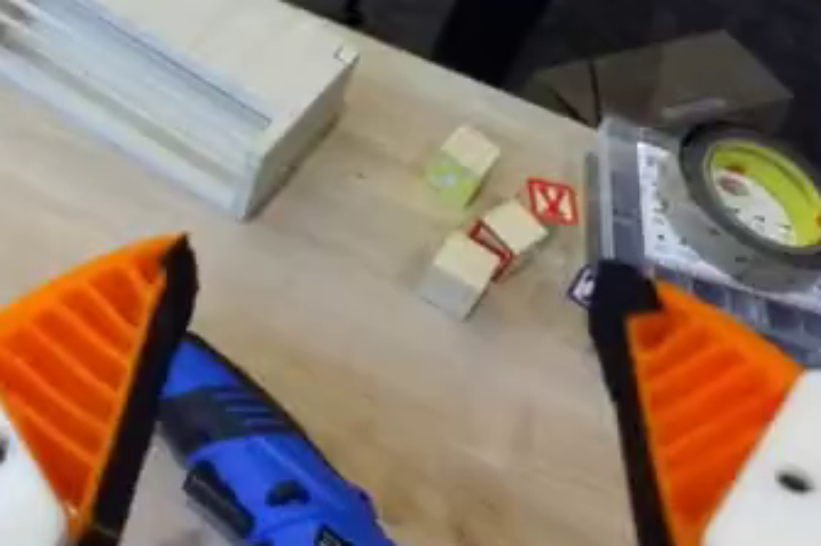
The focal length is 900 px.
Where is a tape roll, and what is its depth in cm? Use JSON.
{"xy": [758, 214], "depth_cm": 55.4}
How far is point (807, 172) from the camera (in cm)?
55.1
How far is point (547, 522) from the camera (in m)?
0.43
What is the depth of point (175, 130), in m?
0.48
